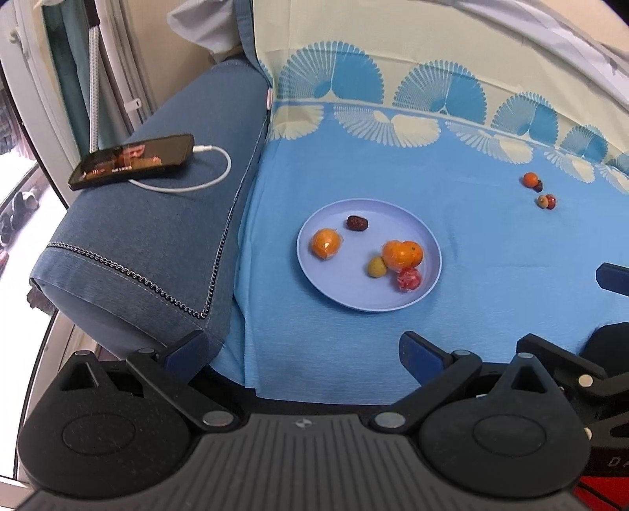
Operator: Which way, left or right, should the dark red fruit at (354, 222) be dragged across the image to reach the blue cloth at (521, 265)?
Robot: right
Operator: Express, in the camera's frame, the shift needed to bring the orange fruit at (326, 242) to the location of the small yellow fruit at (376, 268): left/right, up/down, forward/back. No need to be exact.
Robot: 6 cm right; 3 cm down; 1 cm back
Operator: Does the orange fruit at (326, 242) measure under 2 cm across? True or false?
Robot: false
